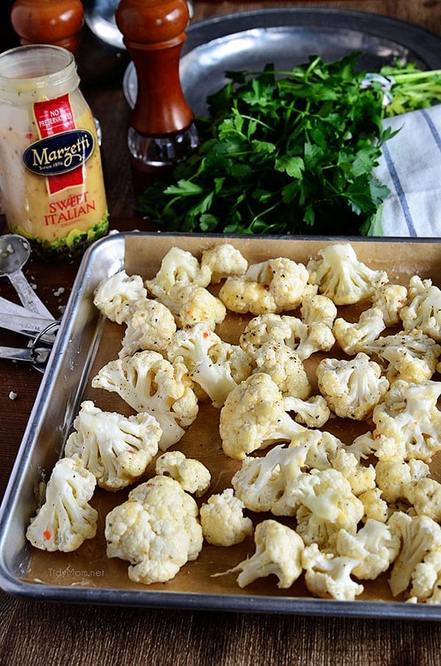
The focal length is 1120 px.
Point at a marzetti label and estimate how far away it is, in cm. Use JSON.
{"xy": [59, 152], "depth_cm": 79.9}
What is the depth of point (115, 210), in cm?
93.1
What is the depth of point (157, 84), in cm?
86.6
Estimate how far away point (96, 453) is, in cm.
67.9
